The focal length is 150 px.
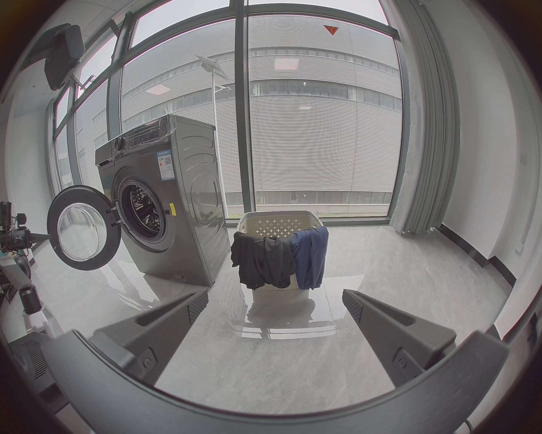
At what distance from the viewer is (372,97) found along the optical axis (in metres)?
0.881

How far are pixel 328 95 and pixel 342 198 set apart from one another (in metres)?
0.917

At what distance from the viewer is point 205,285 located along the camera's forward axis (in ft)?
2.362

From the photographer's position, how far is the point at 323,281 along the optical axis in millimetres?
755

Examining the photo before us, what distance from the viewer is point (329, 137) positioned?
3.533ft

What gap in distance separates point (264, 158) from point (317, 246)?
0.902 meters

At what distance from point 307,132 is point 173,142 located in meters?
1.000

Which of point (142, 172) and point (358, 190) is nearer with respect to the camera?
point (142, 172)

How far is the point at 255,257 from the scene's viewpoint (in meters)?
0.559

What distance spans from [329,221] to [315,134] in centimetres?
78.3

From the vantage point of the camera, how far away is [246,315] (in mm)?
593

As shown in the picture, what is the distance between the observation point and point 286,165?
1.197 meters

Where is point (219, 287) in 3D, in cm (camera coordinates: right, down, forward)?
(-28.9, 39.8, 74.2)

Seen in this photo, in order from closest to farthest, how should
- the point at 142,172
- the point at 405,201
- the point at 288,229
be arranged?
the point at 142,172 < the point at 288,229 < the point at 405,201

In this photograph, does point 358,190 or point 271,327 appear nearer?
point 271,327

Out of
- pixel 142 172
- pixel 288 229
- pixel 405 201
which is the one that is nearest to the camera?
pixel 142 172

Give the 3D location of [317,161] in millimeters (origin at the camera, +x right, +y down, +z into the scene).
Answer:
(391, -467, 1170)

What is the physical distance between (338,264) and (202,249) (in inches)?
31.73

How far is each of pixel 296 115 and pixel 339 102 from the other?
389 mm

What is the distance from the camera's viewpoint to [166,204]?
522 millimetres

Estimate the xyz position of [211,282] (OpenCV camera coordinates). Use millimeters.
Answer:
(-324, 363, 724)

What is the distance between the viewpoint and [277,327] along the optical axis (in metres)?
0.537
